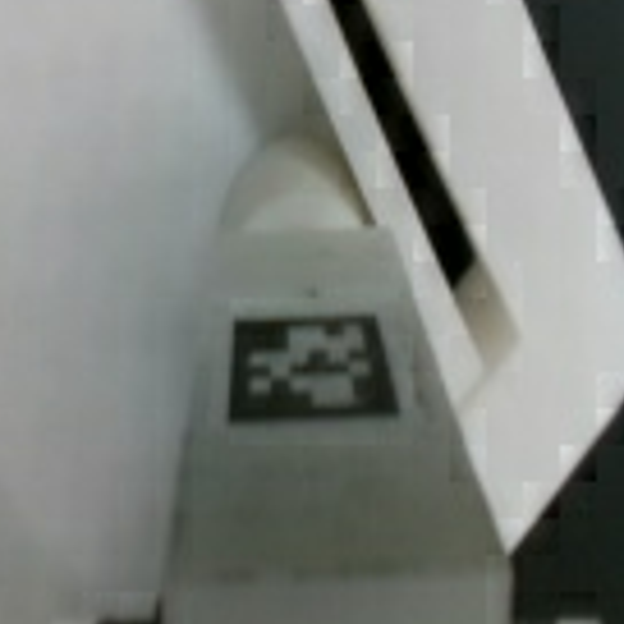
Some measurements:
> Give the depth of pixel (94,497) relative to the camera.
It's about 16.8 cm away.
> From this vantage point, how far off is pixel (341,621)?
6.5 cm.
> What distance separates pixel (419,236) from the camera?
Estimated at 13.6 cm.
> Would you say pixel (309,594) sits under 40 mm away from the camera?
no
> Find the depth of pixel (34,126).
Estimated at 15.2 cm.
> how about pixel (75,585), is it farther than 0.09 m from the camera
yes
